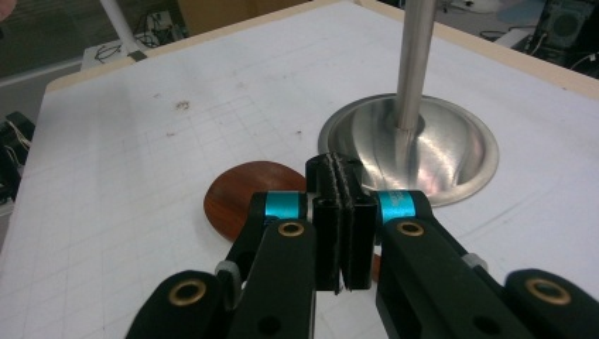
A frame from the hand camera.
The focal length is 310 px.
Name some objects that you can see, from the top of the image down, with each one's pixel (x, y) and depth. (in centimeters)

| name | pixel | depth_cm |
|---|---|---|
| black computer tower | [567, 33] | 121.1 |
| silver metal stand | [122, 36] | 194.4 |
| silver metal stand | [404, 139] | 26.2 |
| brown wooden spoon | [226, 202] | 22.9 |

